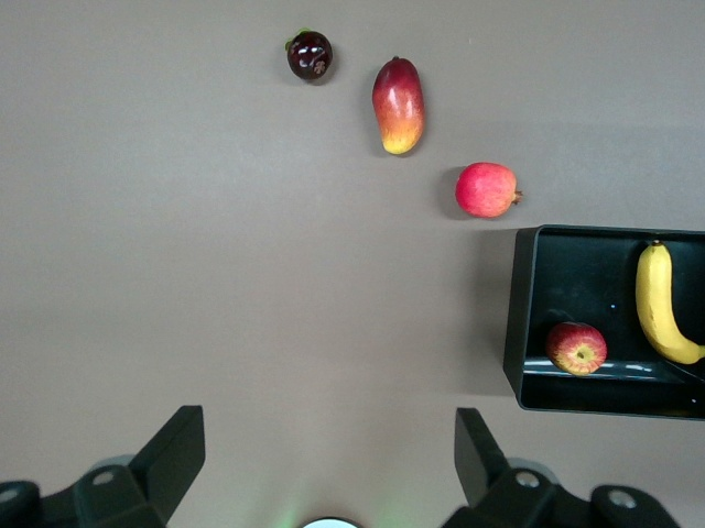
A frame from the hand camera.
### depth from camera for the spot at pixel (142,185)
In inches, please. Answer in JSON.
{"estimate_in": 25.1}

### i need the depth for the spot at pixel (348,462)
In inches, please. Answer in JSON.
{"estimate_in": 27.1}

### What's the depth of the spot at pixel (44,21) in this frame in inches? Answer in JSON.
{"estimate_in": 24.1}

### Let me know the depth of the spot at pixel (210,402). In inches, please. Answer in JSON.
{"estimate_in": 26.9}

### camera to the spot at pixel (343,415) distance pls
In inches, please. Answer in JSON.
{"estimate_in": 26.6}

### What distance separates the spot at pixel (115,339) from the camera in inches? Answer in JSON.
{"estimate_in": 26.6}

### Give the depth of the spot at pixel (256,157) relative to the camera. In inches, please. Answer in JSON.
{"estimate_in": 24.6}

